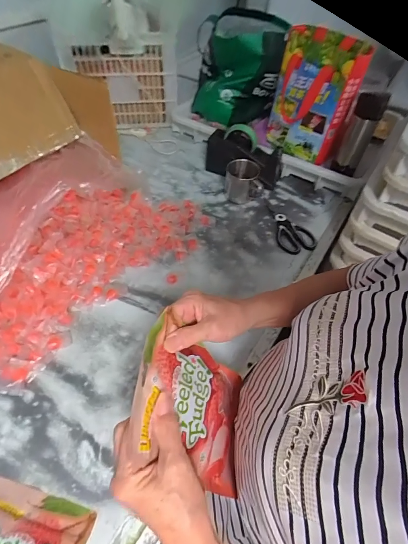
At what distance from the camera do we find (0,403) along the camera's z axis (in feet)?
1.583

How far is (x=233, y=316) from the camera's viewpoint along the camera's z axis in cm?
37.0

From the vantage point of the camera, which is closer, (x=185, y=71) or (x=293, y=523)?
(x=293, y=523)

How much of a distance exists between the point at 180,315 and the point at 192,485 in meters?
0.167

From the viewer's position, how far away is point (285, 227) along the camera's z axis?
2.461ft

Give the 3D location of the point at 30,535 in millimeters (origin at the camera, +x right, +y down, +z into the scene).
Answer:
(-205, 312, 372)

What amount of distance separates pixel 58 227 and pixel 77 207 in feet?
0.205

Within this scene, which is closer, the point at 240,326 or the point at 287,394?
the point at 287,394

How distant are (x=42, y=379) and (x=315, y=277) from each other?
0.453m

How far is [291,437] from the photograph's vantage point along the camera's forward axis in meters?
0.259

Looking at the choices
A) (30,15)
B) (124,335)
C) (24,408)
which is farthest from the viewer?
(30,15)

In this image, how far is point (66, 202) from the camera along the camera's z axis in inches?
27.45

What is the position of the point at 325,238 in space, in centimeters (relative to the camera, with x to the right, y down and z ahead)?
(28.5, -8.0, 73.6)

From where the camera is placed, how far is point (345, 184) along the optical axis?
0.817 meters

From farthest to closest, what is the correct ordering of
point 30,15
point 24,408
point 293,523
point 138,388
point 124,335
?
point 30,15
point 124,335
point 24,408
point 138,388
point 293,523

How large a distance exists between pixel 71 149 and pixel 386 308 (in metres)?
0.649

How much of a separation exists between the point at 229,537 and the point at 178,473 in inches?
8.01

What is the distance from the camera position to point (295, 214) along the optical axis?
0.794m

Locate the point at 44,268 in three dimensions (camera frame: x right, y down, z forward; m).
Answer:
(-0.292, -0.006, 0.577)

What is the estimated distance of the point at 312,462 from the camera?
0.231m

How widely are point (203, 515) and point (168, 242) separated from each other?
0.519 m

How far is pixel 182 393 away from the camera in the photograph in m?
0.330

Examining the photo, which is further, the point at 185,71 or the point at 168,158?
the point at 185,71
